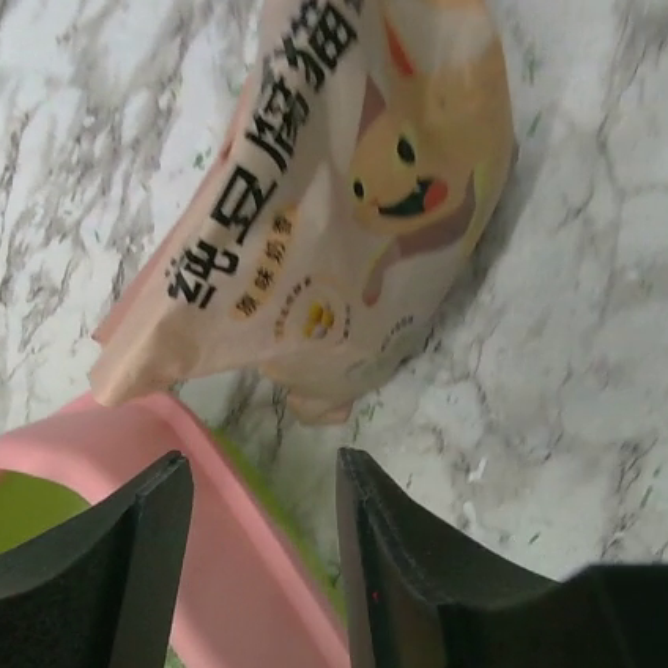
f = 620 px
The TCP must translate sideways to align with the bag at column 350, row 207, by 3.3 cm to the right.
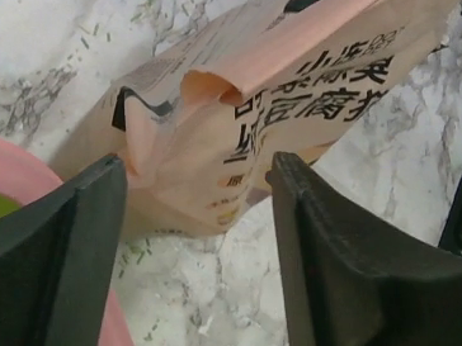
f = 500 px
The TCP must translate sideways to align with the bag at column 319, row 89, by 5.8 cm to the right.
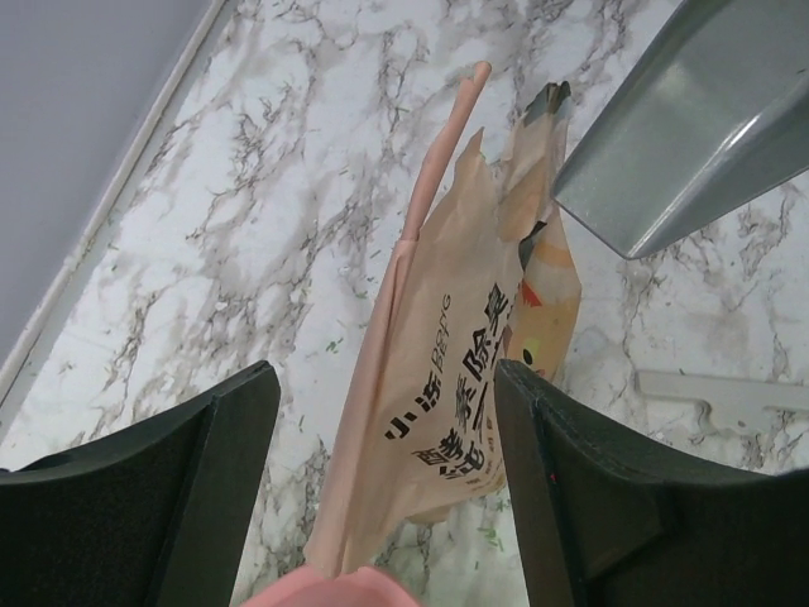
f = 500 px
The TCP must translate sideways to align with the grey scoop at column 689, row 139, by 12.3 cm to the right.
